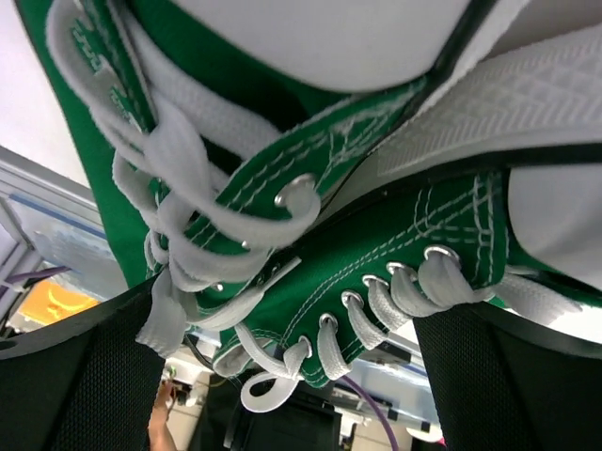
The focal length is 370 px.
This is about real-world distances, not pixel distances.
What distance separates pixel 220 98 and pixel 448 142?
0.167 feet

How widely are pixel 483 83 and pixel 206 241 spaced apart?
0.223ft

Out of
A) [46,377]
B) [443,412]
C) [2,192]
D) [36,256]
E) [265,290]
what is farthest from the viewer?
[36,256]

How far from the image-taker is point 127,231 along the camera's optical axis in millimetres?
158

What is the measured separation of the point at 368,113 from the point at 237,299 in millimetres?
81

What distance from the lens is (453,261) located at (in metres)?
0.09

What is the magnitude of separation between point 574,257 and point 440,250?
0.088 ft

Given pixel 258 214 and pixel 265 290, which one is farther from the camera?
pixel 265 290

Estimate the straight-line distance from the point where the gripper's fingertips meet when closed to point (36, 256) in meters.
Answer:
0.43

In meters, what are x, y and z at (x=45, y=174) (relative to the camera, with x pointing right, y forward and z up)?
(-0.170, 0.243, 0.035)

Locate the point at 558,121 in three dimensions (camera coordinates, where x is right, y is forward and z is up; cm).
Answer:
(4.6, 6.5, 1.9)

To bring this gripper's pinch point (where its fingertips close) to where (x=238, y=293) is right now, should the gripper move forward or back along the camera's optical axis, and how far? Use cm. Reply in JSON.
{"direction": "back", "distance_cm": 2.9}

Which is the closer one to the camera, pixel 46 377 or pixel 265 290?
pixel 46 377

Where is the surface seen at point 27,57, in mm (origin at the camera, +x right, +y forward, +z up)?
(-105, 140, 65)

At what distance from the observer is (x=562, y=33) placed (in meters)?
0.08

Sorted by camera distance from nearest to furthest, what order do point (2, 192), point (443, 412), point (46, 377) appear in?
point (46, 377) < point (443, 412) < point (2, 192)

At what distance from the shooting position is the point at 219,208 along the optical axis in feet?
0.23

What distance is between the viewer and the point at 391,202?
10.0cm

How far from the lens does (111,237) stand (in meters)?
0.17

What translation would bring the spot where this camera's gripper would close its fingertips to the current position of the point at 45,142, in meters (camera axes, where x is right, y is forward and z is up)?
(-0.136, 0.049, 0.065)

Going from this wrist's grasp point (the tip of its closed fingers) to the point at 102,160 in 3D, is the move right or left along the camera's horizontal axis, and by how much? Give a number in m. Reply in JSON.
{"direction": "left", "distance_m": 0.064}

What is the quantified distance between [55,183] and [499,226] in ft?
0.91

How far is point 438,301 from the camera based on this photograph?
94 millimetres

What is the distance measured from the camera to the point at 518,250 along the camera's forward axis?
0.08m

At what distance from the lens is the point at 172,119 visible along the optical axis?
0.07 m
